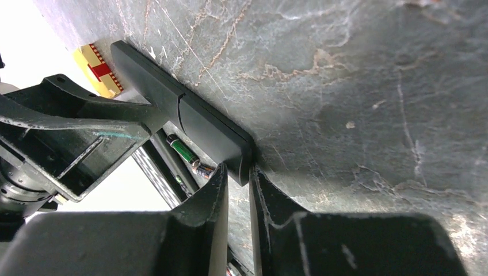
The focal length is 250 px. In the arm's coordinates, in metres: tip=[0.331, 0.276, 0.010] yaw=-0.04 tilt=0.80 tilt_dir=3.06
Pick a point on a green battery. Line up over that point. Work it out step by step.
Green battery: at (183, 150)
Spot straight below the gripper: (248, 159)
Offset right in the image ≈ -0.083 m
Offset up in the image ≈ -0.063 m, after correcting for the viewing angle (in raw pixels, the point is above the landing spot)
Image right, in the arm's axes = (cos(yaw), sin(yaw)) = (cos(-0.04), sin(-0.04)) = (0.999, -0.040)
Image up, in the arm's axes = (-sin(yaw), cos(yaw)) = (0.040, 0.999)
Move = offset right × image right + offset up × image up = -0.083 × (0.999, -0.040) + (-0.063) × (0.040, 0.999) = (-0.085, -0.060) m
New position = tip + move = (0.331, 0.276) + (-0.085, -0.060) = (0.246, 0.216) m
Distance to move = √((-0.085)² + (-0.060)²) = 0.104 m
Lined up before moving (within 0.02 m)? 0.104 ≥ 0.02, so no
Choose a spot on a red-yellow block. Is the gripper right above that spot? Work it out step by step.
Red-yellow block: at (88, 58)
Spot straight below the gripper: (248, 159)
Offset right in the image ≈ -0.254 m
Offset up in the image ≈ -0.034 m, after correcting for the viewing angle (in raw pixels, the point is above the landing spot)
Image right, in the arm's axes = (cos(yaw), sin(yaw)) = (cos(-0.04), sin(-0.04)) = (0.999, -0.040)
Image up, in the arm's axes = (-sin(yaw), cos(yaw)) = (0.040, 0.999)
Move = offset right × image right + offset up × image up = -0.254 × (0.999, -0.040) + (-0.034) × (0.040, 0.999) = (-0.255, -0.024) m
New position = tip + move = (0.331, 0.276) + (-0.255, -0.024) = (0.076, 0.252) m
Distance to move = √((-0.255)² + (-0.024)²) = 0.256 m
Lined up (within 0.02 m)? 0.256 ≥ 0.02, so no
